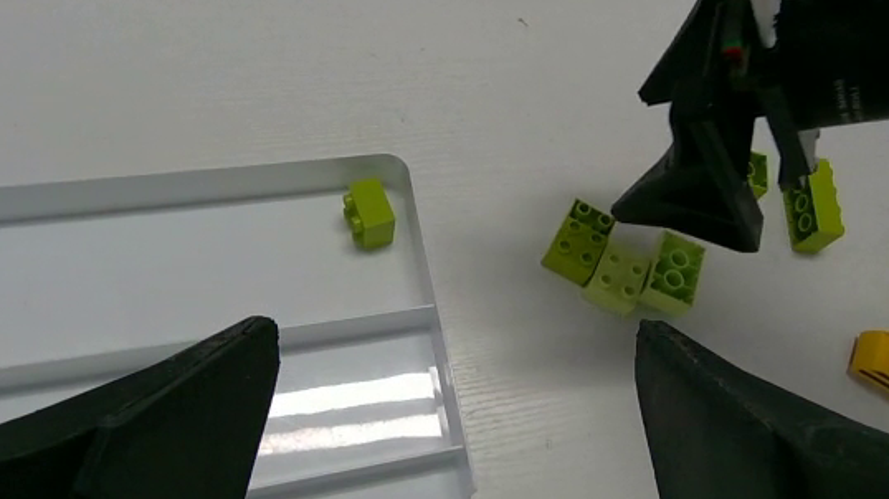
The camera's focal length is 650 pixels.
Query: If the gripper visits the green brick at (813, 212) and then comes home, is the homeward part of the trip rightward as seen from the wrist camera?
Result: No.
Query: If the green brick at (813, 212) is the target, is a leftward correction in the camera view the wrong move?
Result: Yes.
